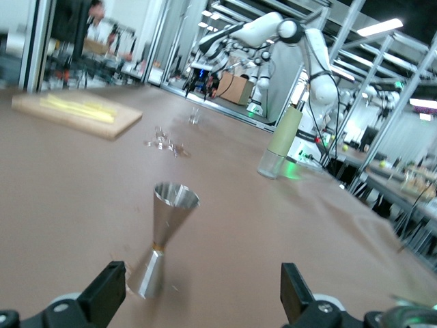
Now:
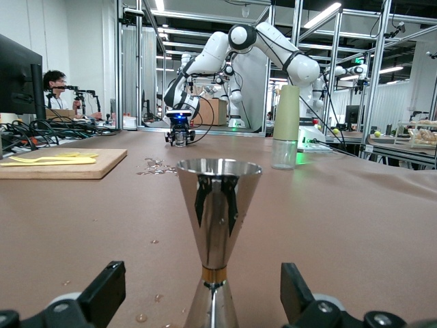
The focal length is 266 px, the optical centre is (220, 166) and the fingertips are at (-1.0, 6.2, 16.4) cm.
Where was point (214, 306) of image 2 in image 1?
[154, 264]
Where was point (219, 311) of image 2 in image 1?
[155, 268]
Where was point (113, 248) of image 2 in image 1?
[107, 205]
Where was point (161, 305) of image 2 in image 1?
[127, 252]
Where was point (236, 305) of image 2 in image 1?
[169, 268]
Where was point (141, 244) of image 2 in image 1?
[127, 207]
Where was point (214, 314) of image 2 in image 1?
[152, 269]
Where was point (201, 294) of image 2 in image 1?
[149, 255]
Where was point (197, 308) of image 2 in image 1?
[145, 261]
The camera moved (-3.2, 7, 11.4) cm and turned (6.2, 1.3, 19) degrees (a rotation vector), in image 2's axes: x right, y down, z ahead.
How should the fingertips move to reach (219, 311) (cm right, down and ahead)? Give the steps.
Match in image 1: (155, 268)
Lens distortion: small
Without the rotation = (155, 268) rotated by (-6.2, -1.3, -19) degrees = (189, 321)
Disparity in x = 189 - 219 = -30 px
Pixels from centre = 189 - 220 = -31 px
Depth = (focal length * move right - pixels from centre * move ahead) / disparity = (266 * (-3.2) - (-31) * 11.4) / (-30) = (-851.2 - (-353.4)) / (-30) = -497.8 / (-30) = 16.6 cm
Right of the camera = (x - centre x) * depth / focal length = (219 - 220) * 16.6 / 266 = -0.1 cm
Down from the camera = (y - centre y) * depth / focal length = (311 - 166) * 16.6 / 266 = 9.0 cm
Offset = (right, down, depth) - fingertips = (-0.1, 9.0, 16.6) - (-1.0, 6.2, 16.4) = (0.9, 2.8, 0.2) cm
If I closed now, would that point be between the fingertips? no
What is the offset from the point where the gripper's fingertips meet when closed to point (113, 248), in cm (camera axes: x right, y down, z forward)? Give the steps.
Match in image 1: (107, 205)
Lens distortion: small
Without the rotation = (107, 205) rotated by (-6.2, -1.3, -19) degrees = (121, 272)
Disparity in y = 272 - 248 = 24 px
Pixels from centre = 272 - 166 = 106 px
Depth = (focal length * move down - pixels from centre * move ahead) / disparity = (266 * 7 - 106 * 11.4) / 24 = (1862 - 1208.4) / 24 = 653.6 / 24 = 27.2 cm
Right of the camera ≈ -11.1 cm
Down from the camera ≈ 8.4 cm
Offset = (right, down, depth) - fingertips = (-11.1, 8.4, 27.2) - (-1.0, 6.2, 16.4) = (-10.1, 2.2, 10.8) cm
If I closed now, would that point be between the fingertips? no
